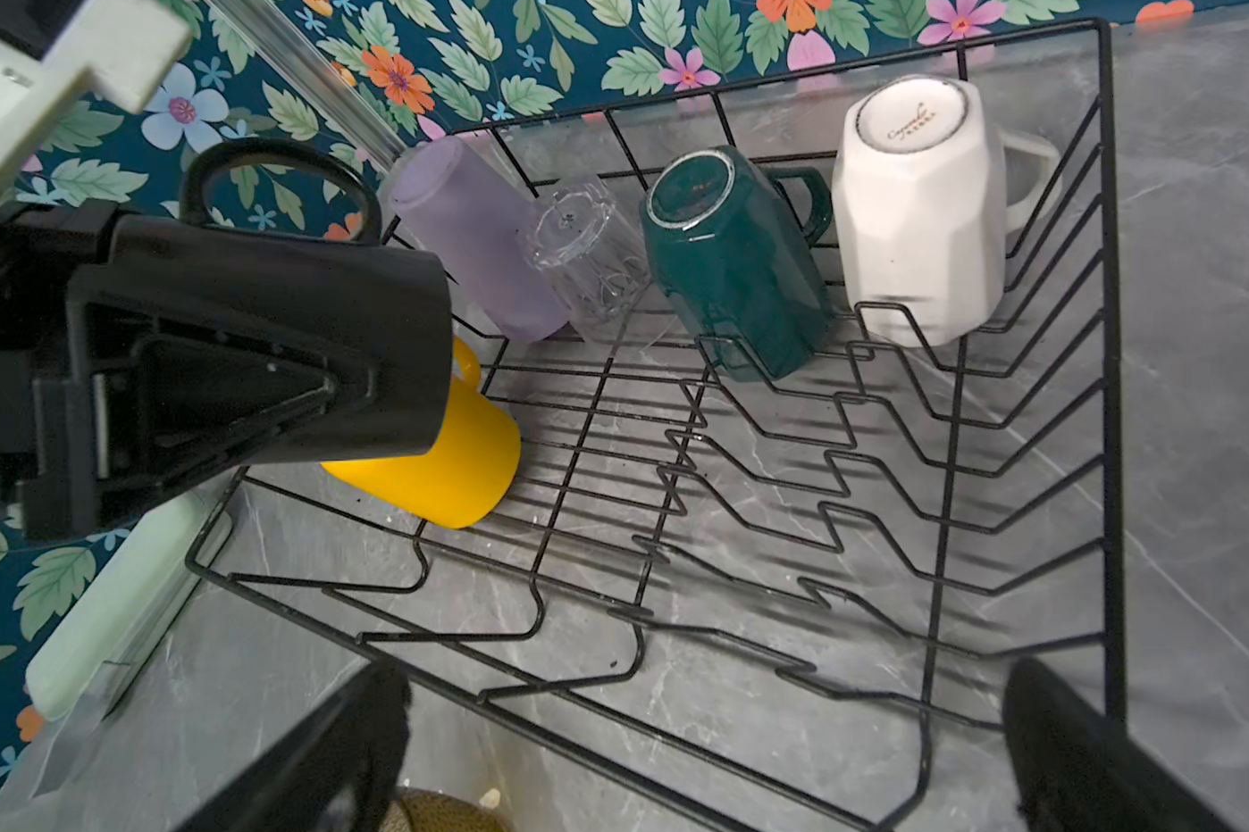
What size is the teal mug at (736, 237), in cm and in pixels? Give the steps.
Physical size ≈ 12.2 cm
Endpoints: (736, 150), (736, 378)
Apparent size = 378 - 150 = 228 px
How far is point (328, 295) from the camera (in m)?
0.205
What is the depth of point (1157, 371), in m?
0.299
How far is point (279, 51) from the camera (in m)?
0.703
